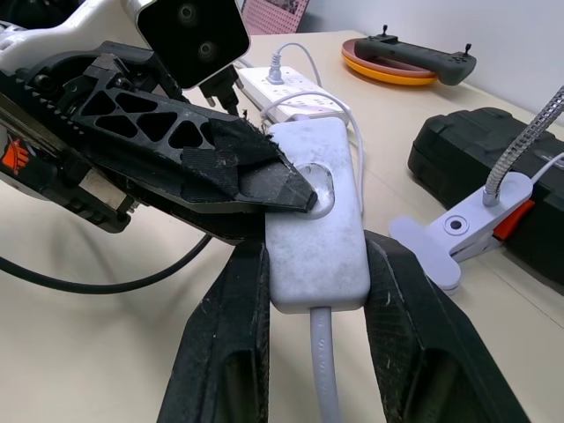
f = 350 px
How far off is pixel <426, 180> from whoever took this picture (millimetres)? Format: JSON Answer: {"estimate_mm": 338}
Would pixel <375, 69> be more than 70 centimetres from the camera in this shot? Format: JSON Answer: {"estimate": false}
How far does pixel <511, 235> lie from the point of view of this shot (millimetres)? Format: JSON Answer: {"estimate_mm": 276}
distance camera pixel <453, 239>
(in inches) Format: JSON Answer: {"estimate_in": 9.8}
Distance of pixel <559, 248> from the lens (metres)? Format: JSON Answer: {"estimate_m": 0.251}
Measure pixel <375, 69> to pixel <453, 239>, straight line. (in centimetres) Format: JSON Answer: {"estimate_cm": 40.0}
